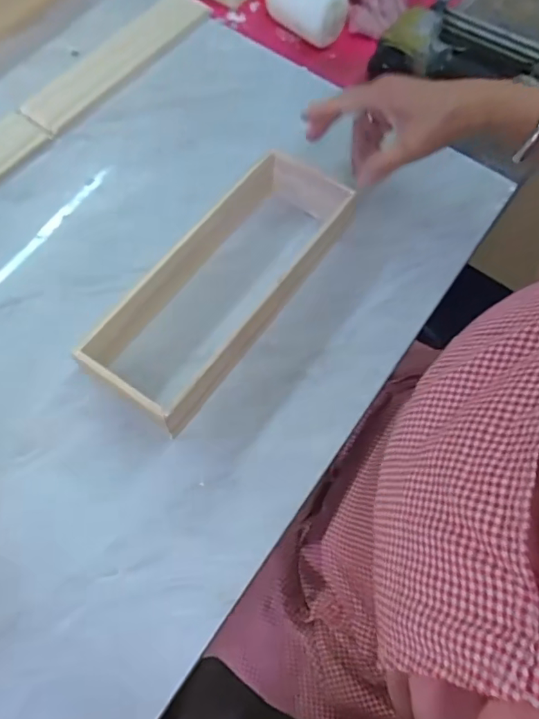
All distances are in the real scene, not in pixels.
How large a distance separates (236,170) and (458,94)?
0.258 meters

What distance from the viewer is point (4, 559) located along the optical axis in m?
0.415

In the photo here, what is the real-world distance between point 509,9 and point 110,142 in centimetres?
59.2

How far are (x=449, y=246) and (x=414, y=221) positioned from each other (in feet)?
0.149

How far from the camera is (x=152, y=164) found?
57.3 cm

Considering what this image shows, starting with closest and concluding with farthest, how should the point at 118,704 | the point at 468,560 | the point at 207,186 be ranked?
the point at 468,560, the point at 118,704, the point at 207,186

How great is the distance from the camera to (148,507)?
17.00 inches

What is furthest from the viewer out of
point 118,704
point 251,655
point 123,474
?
point 251,655

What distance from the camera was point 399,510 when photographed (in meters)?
0.264

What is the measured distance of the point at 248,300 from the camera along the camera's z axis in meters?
0.532

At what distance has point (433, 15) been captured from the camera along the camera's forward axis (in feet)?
2.037

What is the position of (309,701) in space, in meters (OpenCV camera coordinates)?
(0.035, 0.296, 0.448)

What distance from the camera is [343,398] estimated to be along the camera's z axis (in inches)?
18.60

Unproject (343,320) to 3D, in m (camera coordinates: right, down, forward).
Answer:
(0.072, -0.038, 0.500)

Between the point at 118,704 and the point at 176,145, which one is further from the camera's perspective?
the point at 176,145

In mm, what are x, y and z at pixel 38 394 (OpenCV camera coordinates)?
(-205, 31, 462)

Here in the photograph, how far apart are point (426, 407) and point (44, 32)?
64.9cm

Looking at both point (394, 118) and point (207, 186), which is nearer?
point (394, 118)

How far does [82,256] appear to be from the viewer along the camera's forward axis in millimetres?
509

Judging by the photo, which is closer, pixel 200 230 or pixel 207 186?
pixel 200 230

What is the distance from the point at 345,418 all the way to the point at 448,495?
0.234 m

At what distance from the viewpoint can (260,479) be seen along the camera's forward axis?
0.445m

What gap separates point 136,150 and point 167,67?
12.8 centimetres
